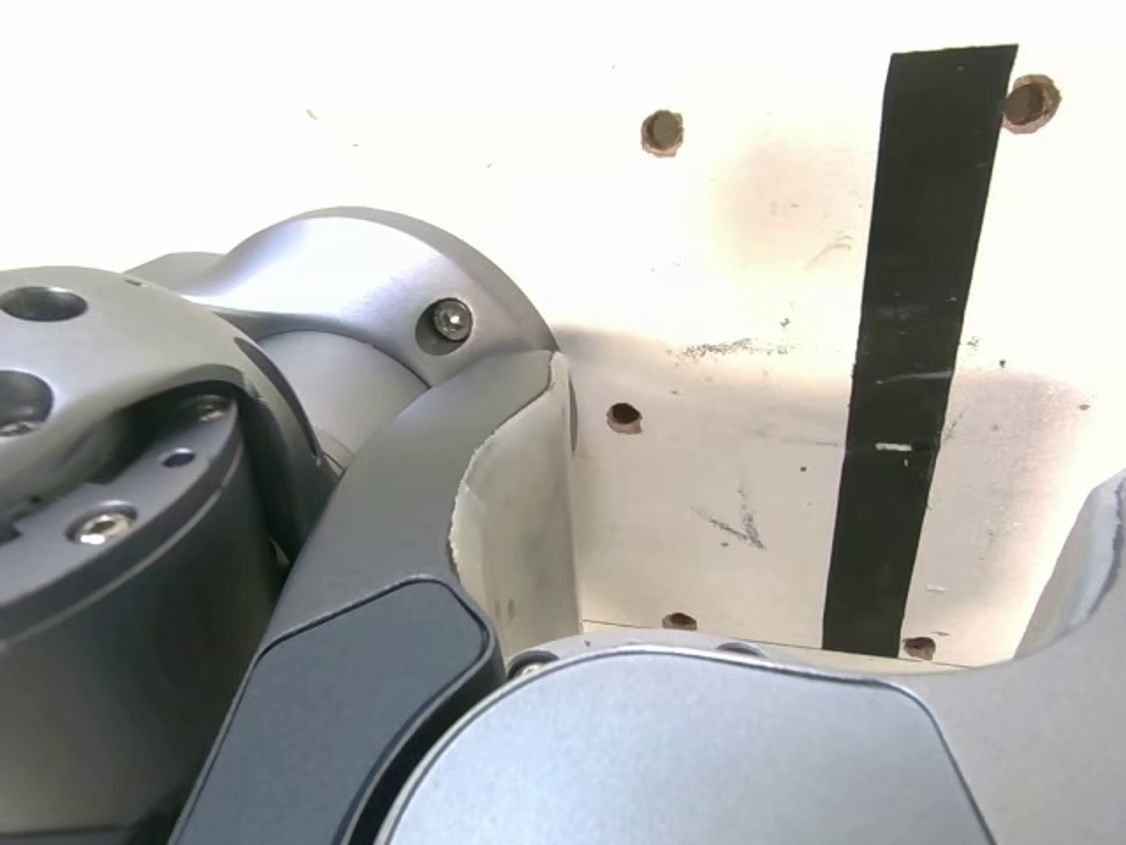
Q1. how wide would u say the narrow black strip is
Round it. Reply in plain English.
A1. Roughly 0.02 m.

